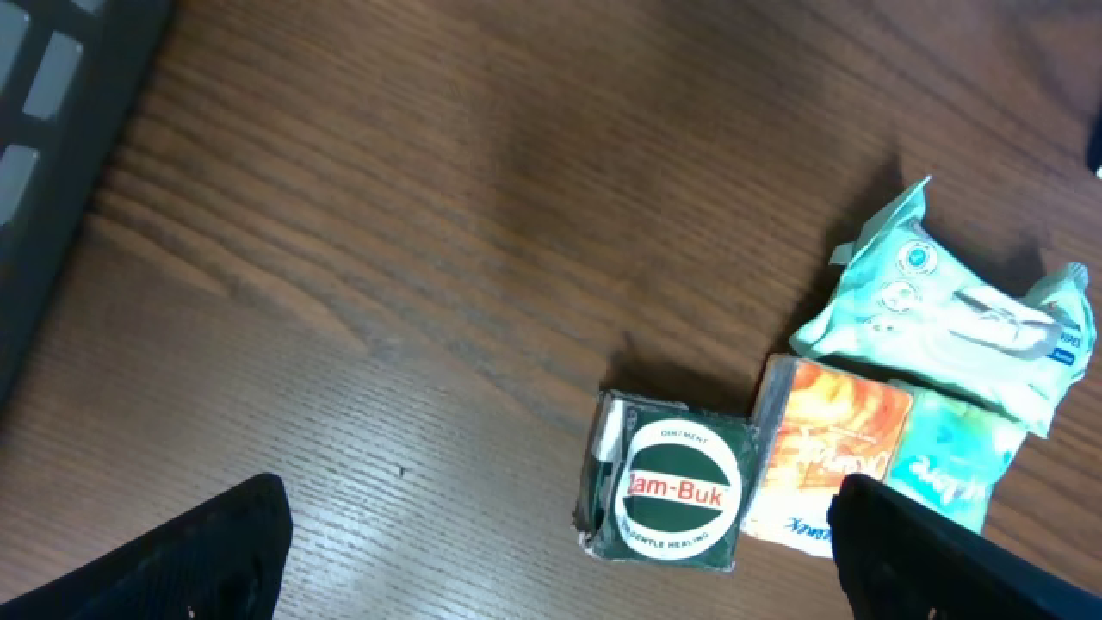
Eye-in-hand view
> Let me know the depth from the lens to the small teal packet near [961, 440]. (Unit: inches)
8.6 in.
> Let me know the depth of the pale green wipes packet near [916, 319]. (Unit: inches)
8.3 in.
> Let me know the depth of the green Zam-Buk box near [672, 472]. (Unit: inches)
8.4 in.
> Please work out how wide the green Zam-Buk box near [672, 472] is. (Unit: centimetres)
6.6 cm.
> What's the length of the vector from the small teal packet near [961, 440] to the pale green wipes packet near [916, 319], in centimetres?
5.3 cm.
